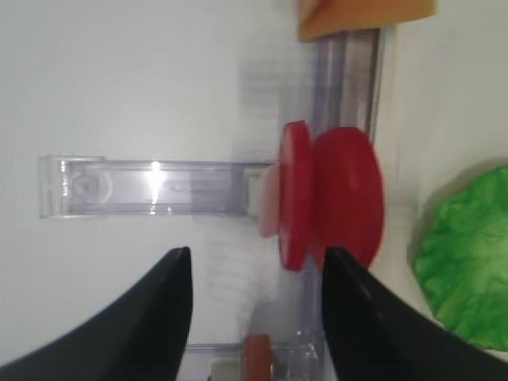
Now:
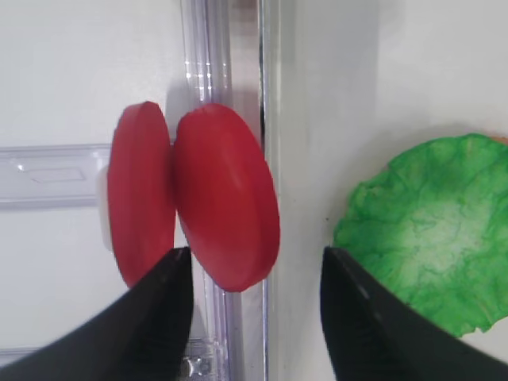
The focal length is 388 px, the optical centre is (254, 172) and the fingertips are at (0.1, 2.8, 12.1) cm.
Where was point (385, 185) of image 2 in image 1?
[464, 201]
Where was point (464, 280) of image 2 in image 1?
out of view
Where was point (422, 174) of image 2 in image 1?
[493, 194]
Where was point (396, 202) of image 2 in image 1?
[472, 216]
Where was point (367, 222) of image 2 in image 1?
[447, 233]
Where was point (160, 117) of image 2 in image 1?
[308, 134]
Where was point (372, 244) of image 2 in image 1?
[450, 253]
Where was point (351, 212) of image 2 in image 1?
[435, 223]
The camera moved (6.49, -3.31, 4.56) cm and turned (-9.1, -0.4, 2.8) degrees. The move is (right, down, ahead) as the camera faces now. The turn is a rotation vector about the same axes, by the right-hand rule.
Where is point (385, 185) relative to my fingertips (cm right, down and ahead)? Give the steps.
Match in image 1: (464, 201)
Lens distortion: small
With the camera's turn undone = (464, 201) rotated by (9.1, 0.4, -2.8) degrees = (468, 129)
Shift in x = 468 − 385 = 83 px
Pixels from centre = 468 − 254 = 214 px
Depth = (focal length × move right − pixels from centre × move ahead) / shift = (388 × 6.49 − 214 × 4.56) / 83 = (2518.12 − 975.84) / 83 = 1542.28 / 83 = 18.6 cm
Right of the camera = (x − centre x) × depth / focal length = (385 − 254) × 18.6 / 388 = 6.3 cm
Down from the camera = (y − centre y) × depth / focal length = (185 − 172) × 18.6 / 388 = 0.6 cm
Offset = (right, down, depth) − fingertips = (6.3, 0.6, 18.6) − (0.1, 2.8, 12.1) = (6.2, -2.2, 6.5) cm
If I closed now, would that point be between the fingertips? no
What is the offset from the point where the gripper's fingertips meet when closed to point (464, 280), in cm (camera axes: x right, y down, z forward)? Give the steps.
Match in image 1: out of view, so can't triangulate
Depth by eye ≈ 21.9 cm
Right of the camera ≈ 11.7 cm
Down from the camera ≈ 6.0 cm
Offset = (right, down, depth) − fingertips = (11.7, 6.0, 21.9) − (0.1, 2.8, 12.1) = (11.6, 3.2, 9.8) cm
If I closed now, would that point be between the fingertips? no
